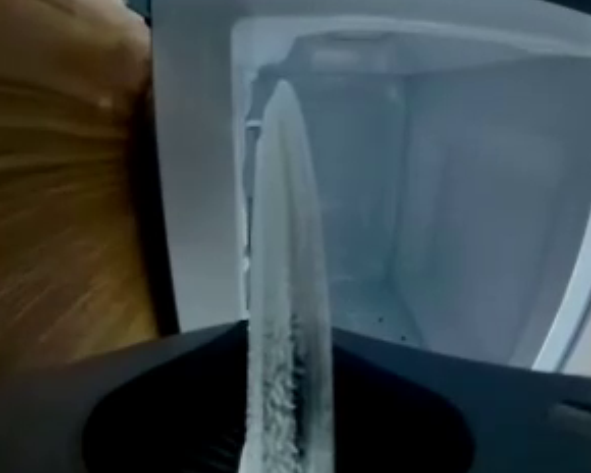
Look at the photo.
How far off is the point at (x=180, y=266) from the point at (x=380, y=237)?
1) 28.9 cm
2) 59.2 cm
3) 121.3 cm
4) 14.1 cm
1)

how far is the point at (x=66, y=19) from the point at (x=182, y=282) in real life
1) 4.8 cm
2) 18.1 cm
3) 9.3 cm
3)

Depth reading at the point at (x=66, y=19)?
1) 5.4 cm
2) 0.6 cm
3) 1.2 cm
4) 2.6 cm
1)

Give the depth of the point at (x=380, y=237) relative to the camera.
1) 51.9 cm
2) 107.8 cm
3) 36.0 cm
4) 74.8 cm
3)

the depth at the point at (x=182, y=282)?
1) 18.4 cm
2) 11.0 cm
2)

Find the depth of the point at (x=227, y=204).
1) 5.9 cm
2) 9.9 cm
2)

